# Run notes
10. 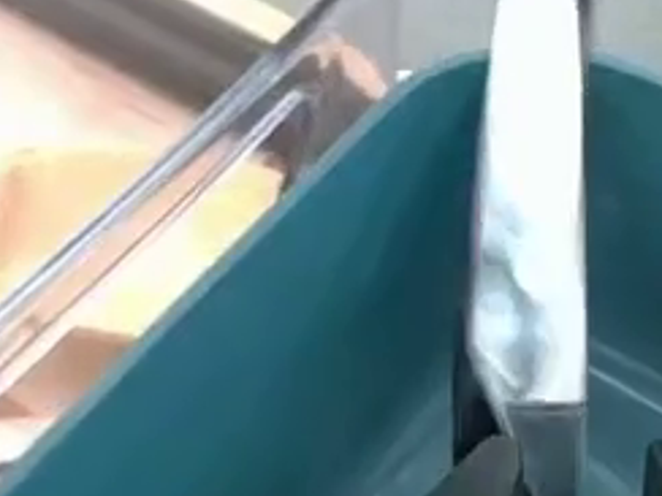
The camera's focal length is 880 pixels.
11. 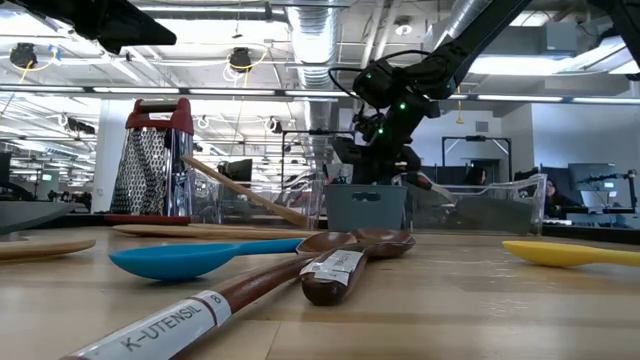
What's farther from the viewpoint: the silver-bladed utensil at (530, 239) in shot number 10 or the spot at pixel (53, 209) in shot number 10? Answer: the spot at pixel (53, 209) in shot number 10
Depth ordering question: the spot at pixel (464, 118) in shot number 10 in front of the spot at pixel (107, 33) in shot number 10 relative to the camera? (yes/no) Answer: yes
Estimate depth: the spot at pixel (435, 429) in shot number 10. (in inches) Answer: 8 in
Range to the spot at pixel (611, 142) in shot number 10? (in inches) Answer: 7 in
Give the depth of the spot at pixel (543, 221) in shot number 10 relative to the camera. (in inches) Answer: 6 in
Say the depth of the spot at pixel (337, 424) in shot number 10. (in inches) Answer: 7 in
